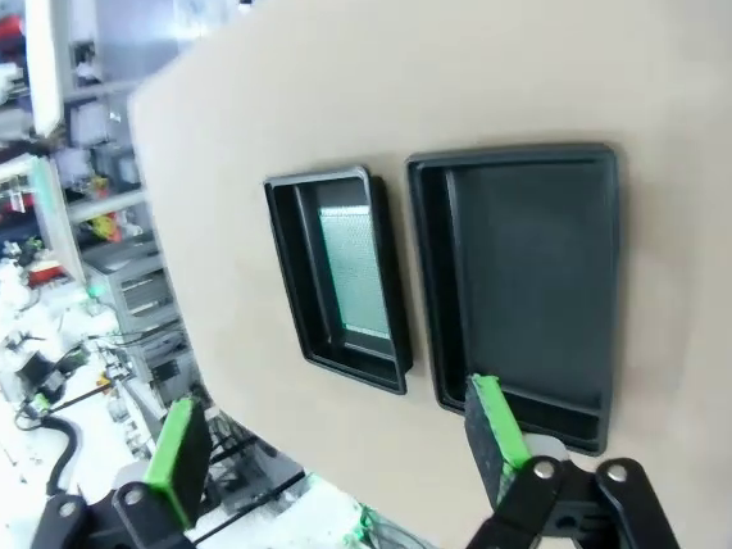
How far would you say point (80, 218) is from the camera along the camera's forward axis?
1.88m

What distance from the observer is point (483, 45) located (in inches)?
10.03

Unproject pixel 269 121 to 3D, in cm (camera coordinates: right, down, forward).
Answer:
(-9.3, -14.8, 42.6)

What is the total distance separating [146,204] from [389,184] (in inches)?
132.04

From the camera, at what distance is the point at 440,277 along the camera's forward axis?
0.32m

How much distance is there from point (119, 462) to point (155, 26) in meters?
2.44

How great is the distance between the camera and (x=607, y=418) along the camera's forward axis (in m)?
0.24

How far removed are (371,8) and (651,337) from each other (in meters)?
0.29

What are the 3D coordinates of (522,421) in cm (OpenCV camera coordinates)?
(10.9, 10.2, 29.9)

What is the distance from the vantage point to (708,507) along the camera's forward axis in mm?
227

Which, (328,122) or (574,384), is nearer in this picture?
(574,384)

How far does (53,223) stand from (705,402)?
7.966 ft

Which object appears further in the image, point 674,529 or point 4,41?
point 4,41

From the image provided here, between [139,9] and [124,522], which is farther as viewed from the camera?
[139,9]

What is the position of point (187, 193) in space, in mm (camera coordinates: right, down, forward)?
(-251, -115, 614)

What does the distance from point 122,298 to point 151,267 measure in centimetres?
22.7

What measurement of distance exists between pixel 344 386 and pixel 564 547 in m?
0.28

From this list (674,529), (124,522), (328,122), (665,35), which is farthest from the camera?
(328,122)

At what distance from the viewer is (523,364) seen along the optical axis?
31.2 centimetres

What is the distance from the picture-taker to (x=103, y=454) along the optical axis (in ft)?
6.53

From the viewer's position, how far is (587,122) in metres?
0.23

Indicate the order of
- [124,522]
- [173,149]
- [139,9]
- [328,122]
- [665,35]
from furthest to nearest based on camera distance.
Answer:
[139,9] > [173,149] > [328,122] > [665,35] > [124,522]

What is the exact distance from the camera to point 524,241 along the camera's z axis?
0.923 ft
